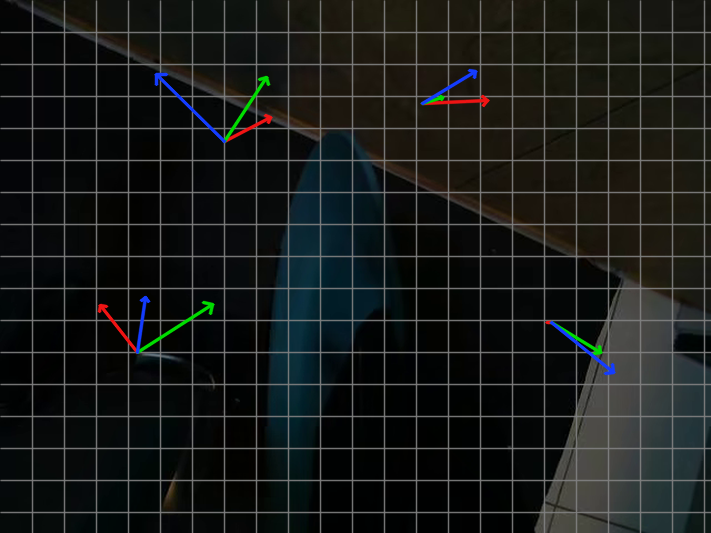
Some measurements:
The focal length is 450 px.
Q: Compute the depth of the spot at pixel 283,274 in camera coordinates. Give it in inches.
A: 9.1
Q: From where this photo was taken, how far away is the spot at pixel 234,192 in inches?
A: 25.5
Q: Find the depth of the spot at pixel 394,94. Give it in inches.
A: 19.1
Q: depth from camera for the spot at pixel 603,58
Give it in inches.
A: 12.8
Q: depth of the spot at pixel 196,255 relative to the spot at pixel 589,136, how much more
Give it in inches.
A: 8.5
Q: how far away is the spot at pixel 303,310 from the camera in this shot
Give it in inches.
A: 8.4
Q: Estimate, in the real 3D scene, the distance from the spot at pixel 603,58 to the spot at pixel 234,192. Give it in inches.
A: 19.0
